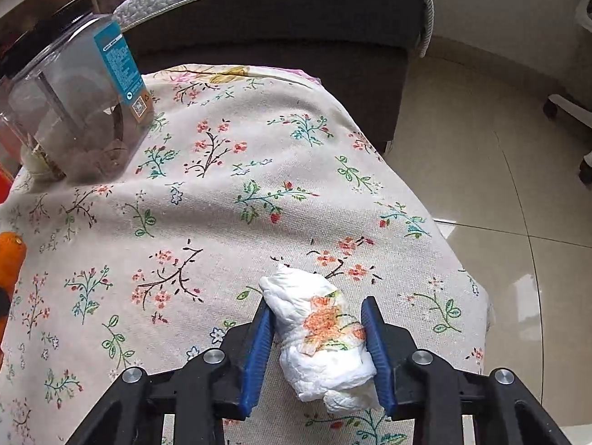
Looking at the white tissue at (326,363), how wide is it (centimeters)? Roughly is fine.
3cm
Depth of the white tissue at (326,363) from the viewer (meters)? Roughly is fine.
0.09m
